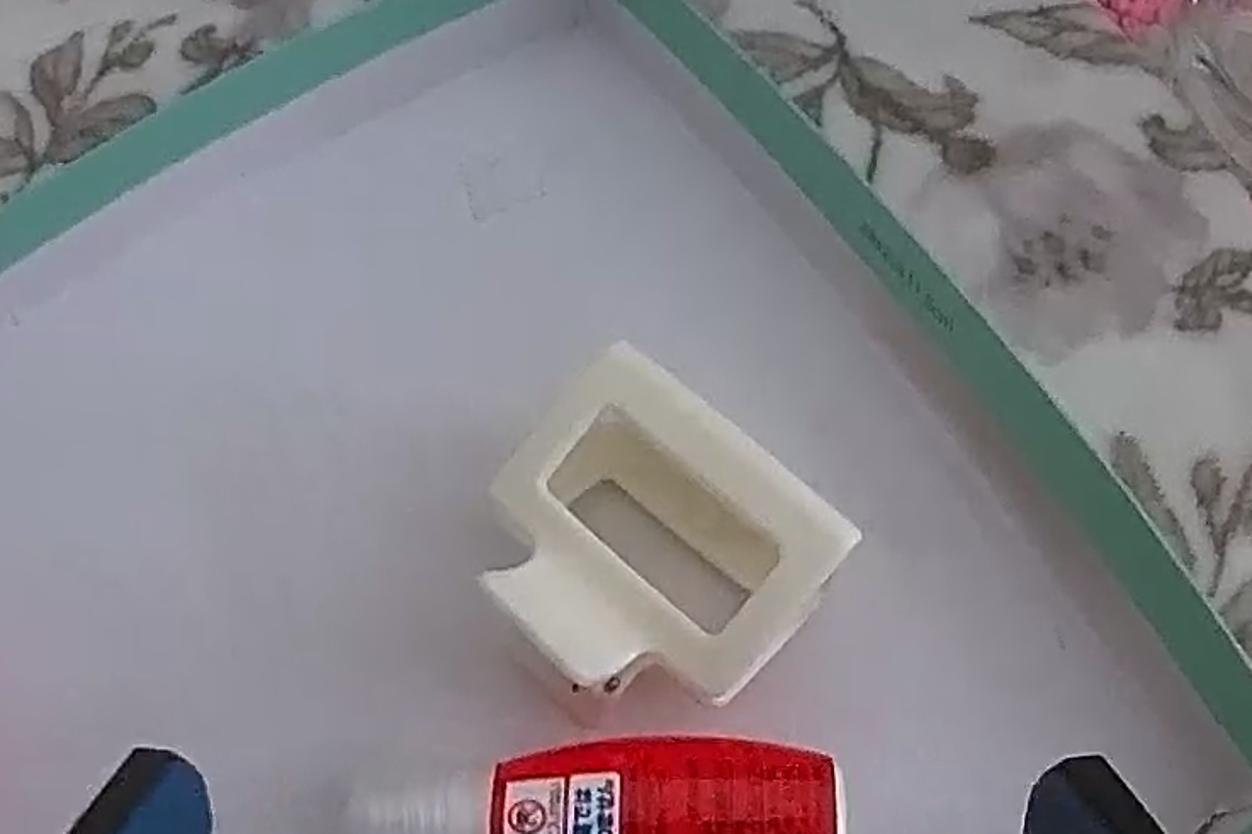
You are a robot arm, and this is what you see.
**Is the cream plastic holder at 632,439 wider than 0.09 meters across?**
no

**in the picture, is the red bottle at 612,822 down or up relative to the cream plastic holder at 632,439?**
down

